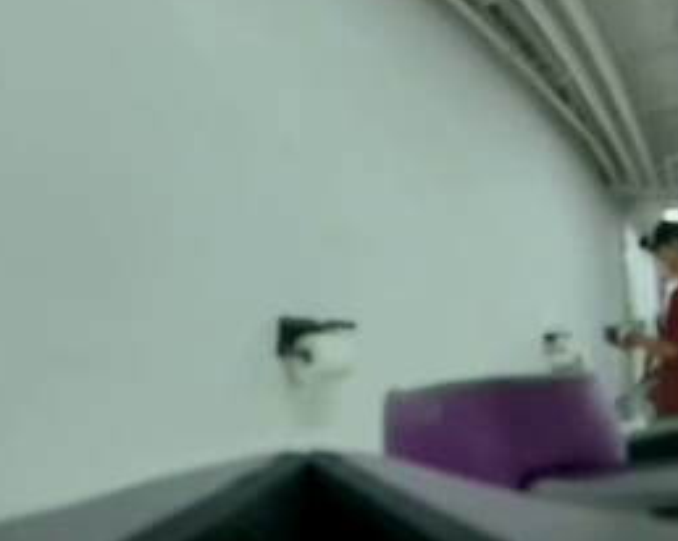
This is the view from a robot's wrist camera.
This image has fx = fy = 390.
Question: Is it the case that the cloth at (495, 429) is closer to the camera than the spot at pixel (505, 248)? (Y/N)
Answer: Y

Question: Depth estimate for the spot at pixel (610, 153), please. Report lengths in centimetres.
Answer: 301.4 cm

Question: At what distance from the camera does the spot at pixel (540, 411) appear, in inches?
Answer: 6.1 in

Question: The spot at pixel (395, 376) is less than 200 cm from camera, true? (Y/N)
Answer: Y

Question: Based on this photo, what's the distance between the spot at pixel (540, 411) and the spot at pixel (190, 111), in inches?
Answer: 32.3 in

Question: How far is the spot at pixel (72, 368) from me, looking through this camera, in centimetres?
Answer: 58.5 cm

